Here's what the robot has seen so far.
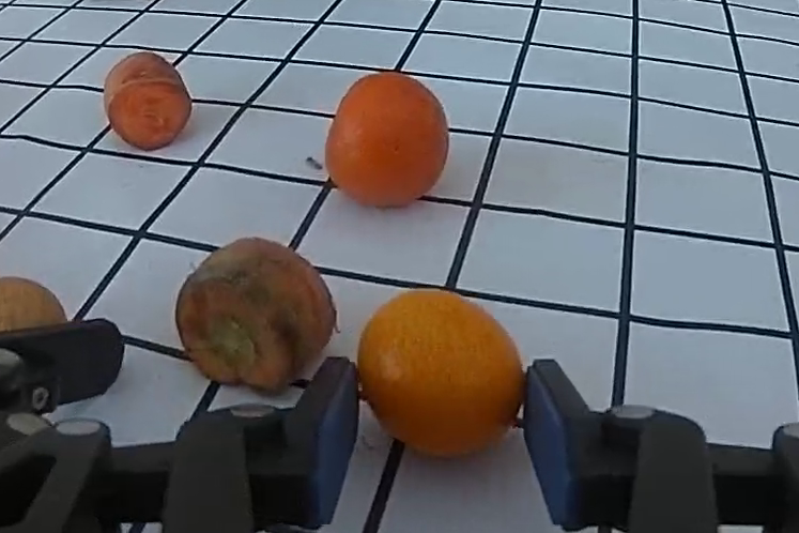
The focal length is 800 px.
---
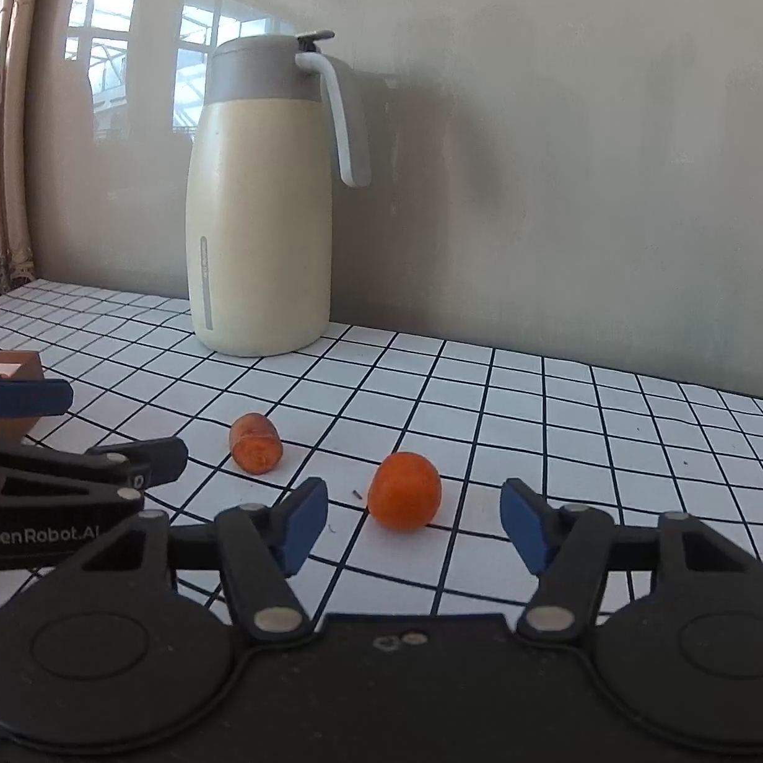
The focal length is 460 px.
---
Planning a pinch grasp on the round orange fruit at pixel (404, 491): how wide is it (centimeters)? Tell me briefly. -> Roughly 3.7 cm.
